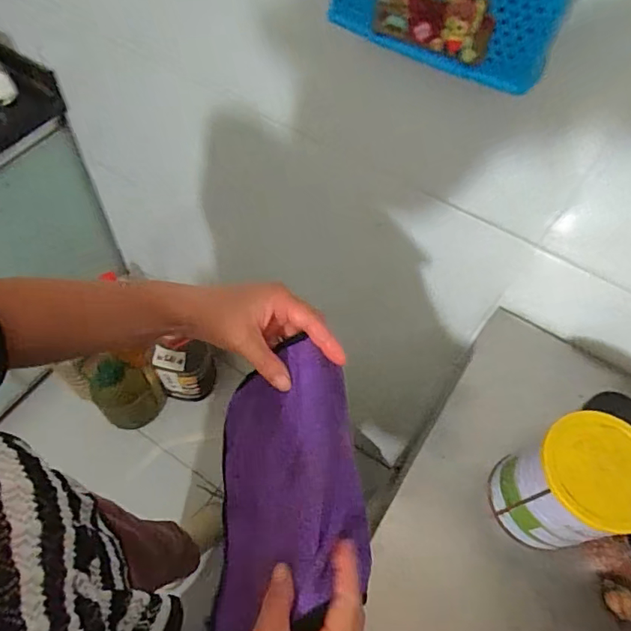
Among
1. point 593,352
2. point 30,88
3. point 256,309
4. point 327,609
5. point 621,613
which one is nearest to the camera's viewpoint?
point 327,609

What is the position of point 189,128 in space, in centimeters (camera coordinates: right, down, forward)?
(-22.0, -32.5, 85.7)

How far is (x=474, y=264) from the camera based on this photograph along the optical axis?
655 millimetres

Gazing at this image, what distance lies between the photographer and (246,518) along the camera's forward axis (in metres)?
0.386

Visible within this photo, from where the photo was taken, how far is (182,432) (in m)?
1.244

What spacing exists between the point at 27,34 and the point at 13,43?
0.118 ft

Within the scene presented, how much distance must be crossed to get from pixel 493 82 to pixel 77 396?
45.19 inches

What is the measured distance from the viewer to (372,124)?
59.0cm

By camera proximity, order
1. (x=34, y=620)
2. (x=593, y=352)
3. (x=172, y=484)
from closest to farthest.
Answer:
1. (x=34, y=620)
2. (x=593, y=352)
3. (x=172, y=484)

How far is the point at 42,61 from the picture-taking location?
0.800 m

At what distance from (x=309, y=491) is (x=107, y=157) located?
851mm

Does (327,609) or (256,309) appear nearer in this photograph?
(327,609)

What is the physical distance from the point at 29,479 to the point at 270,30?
52.1cm

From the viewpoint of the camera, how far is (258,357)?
0.381m

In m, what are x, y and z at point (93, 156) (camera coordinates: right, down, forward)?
(-0.441, -0.315, 0.964)

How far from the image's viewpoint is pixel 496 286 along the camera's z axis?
2.156 feet

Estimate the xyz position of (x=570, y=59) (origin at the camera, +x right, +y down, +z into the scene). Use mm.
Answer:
(220, -221, 442)

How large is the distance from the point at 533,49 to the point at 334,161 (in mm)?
329

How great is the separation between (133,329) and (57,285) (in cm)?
6.9

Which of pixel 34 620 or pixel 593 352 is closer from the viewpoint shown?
pixel 34 620

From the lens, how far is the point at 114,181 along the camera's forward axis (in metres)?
1.015

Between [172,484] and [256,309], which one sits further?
[172,484]

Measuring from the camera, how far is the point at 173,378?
1145 mm
